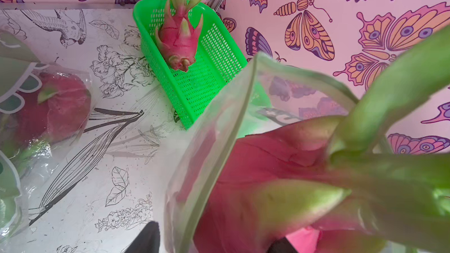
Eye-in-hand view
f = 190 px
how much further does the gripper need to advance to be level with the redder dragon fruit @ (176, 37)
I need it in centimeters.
42.5
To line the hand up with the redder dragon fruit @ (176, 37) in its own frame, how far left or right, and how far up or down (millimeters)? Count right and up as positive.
-83, 56
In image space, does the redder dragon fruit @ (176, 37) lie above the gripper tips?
yes
